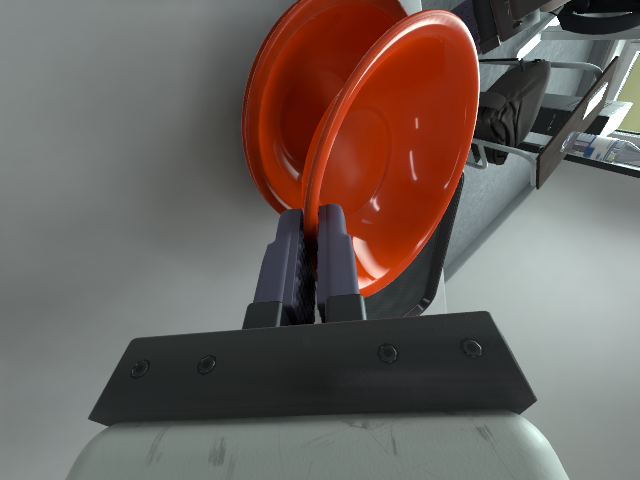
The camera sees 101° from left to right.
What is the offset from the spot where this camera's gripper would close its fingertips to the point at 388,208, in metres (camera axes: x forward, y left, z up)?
(0.077, -0.056, 0.023)

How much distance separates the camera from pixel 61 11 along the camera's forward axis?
12.0 cm

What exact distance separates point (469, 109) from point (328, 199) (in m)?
0.105

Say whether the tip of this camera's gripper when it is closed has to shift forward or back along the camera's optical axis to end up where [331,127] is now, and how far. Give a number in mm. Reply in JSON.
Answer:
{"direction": "back", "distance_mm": 39}

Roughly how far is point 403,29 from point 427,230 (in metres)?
0.141

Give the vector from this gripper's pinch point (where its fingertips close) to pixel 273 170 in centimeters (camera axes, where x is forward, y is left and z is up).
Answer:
(5.8, 3.2, 4.8)

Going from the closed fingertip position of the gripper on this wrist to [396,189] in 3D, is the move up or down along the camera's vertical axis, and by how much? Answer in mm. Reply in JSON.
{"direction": "up", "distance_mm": 38}

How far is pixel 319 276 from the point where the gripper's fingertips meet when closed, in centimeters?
4.6

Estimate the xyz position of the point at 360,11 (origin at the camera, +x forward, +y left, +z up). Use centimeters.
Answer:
(15.3, -2.4, 13.3)

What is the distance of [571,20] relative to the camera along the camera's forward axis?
89.7cm

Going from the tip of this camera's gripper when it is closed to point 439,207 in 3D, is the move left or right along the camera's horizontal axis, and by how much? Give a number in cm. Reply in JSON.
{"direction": "right", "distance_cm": 9.4}

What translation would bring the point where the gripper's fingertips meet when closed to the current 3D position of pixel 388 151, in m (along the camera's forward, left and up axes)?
(0.061, -0.051, 0.063)

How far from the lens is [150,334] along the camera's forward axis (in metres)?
0.232

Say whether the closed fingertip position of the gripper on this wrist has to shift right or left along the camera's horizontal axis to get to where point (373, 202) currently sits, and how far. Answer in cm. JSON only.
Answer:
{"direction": "right", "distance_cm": 4.3}

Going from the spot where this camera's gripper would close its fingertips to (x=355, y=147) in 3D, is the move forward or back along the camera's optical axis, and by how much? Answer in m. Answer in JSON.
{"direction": "forward", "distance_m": 0.035}

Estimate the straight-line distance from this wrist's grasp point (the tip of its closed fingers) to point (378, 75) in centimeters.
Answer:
8.9

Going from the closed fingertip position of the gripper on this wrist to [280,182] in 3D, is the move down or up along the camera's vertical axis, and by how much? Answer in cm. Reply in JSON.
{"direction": "up", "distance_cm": 4.1}

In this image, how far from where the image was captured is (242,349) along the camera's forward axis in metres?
0.065

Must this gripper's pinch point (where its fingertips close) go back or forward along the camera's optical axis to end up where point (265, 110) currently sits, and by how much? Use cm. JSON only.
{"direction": "forward", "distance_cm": 3.9}
